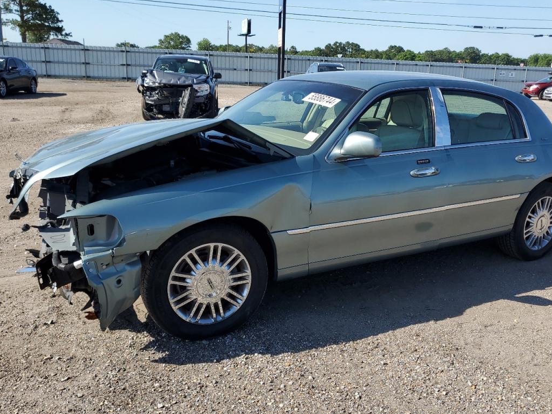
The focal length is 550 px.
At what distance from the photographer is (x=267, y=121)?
4.68 metres

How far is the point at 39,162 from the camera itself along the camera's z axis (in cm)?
382

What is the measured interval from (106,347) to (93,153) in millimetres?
1249

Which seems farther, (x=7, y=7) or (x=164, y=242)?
(x=7, y=7)

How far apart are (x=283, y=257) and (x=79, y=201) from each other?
137 centimetres

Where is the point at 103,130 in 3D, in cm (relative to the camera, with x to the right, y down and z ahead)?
(-141, -62, 456)

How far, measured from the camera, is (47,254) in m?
3.56

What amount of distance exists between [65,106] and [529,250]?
54.0ft

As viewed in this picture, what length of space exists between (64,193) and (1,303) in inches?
42.3

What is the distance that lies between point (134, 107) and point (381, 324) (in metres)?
16.1

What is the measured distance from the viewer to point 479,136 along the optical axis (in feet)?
15.4

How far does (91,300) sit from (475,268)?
3425 millimetres

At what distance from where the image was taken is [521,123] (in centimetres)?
496

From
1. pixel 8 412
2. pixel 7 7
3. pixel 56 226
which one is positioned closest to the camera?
pixel 8 412

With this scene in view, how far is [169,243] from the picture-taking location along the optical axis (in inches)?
135

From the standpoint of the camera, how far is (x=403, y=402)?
3.03 m

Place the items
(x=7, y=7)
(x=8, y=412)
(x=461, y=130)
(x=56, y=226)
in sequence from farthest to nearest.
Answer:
(x=7, y=7) → (x=461, y=130) → (x=56, y=226) → (x=8, y=412)

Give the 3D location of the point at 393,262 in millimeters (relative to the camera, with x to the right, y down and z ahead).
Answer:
(1123, 525, 5163)

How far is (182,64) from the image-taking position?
15727mm

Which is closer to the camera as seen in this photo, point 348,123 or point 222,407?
point 222,407

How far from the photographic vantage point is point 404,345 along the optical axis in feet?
11.9

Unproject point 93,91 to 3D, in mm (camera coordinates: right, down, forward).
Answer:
(-8680, -5526, 26589)

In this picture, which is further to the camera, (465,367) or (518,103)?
(518,103)
